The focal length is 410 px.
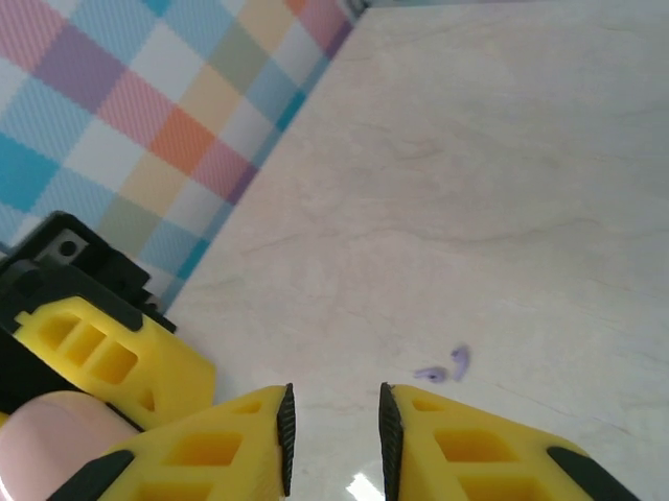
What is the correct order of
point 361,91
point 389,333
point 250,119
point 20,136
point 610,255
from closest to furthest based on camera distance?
point 610,255 < point 389,333 < point 20,136 < point 361,91 < point 250,119

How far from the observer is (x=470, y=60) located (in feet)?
1.832

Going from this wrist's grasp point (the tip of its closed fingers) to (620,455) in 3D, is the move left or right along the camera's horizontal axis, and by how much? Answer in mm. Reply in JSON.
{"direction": "right", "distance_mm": 220}

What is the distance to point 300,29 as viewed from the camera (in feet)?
2.493

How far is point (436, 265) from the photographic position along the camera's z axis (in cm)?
46.4

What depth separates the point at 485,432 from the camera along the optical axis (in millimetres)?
68

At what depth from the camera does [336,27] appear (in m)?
0.807

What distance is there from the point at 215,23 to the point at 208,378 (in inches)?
27.06

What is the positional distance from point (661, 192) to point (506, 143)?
0.161 m

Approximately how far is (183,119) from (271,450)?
0.709 m

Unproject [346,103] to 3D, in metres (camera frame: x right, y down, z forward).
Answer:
(0.028, -0.245, 0.677)

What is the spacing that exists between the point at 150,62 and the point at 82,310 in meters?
0.620

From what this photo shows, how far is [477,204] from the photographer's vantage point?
1.527 feet

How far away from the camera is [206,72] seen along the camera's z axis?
0.680m

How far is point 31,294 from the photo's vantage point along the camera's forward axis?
12.5 cm

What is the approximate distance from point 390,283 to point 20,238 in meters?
0.539

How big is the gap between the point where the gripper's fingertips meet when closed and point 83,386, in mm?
70

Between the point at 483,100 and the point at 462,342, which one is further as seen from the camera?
the point at 483,100

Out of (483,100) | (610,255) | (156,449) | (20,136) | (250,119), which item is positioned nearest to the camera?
(156,449)

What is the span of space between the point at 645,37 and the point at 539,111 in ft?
0.391

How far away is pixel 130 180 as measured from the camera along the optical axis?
66.5 centimetres

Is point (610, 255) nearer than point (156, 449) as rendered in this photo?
No

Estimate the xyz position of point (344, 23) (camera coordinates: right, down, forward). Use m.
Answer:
(0.030, -0.457, 0.815)

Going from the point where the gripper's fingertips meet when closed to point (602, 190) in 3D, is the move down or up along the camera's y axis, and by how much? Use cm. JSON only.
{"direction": "up", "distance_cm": 9.5}

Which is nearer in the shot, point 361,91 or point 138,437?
point 138,437

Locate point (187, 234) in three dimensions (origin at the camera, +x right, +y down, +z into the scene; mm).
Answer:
(-266, -33, 768)

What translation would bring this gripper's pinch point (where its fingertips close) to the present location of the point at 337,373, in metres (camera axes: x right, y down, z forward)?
(0.007, 0.107, 0.388)
